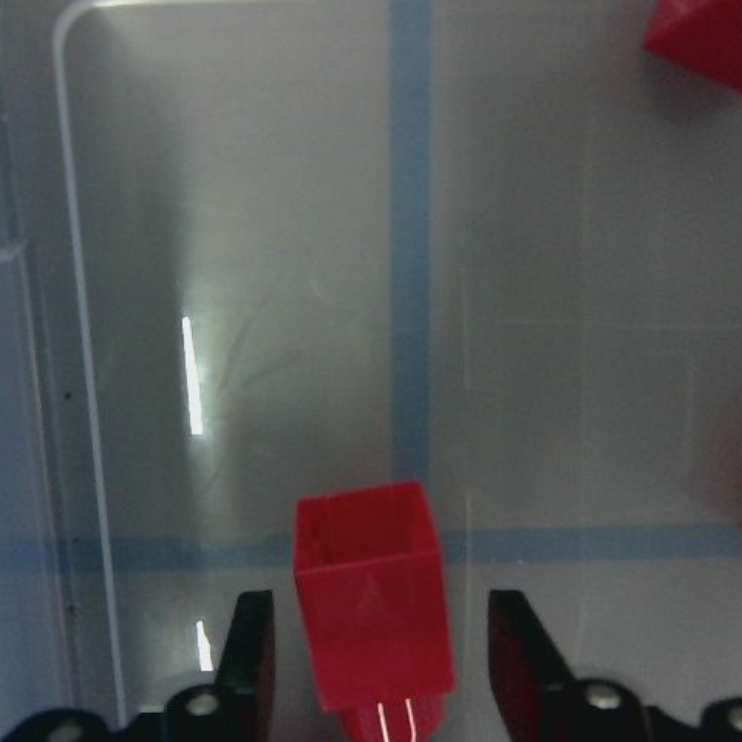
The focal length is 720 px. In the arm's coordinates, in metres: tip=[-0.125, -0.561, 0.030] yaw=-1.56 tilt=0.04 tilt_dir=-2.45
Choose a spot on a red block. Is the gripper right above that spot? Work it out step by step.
Red block: at (368, 612)
Going straight down, the gripper lands at: (379, 630)
Offset right in the image: about -0.003 m
Offset up in the image: about 0.008 m
Image right, in the arm's axes = (cos(yaw), sin(yaw)) = (cos(-1.56), sin(-1.56)) = (0.011, -1.000)
Image up, in the arm's axes = (-sin(yaw), cos(yaw)) = (1.000, 0.011)
Move = offset right * image right + offset up * image up = -0.003 * (0.011, -1.000) + 0.008 * (1.000, 0.011) = (0.008, 0.003) m
Target = tip + move = (-0.125, -0.561) + (0.008, 0.003) = (-0.117, -0.558) m
Length of the move = sqrt(0.008^2 + 0.003^2) = 0.009 m
Lined up (within 0.02 m)? 0.009 < 0.02, so yes
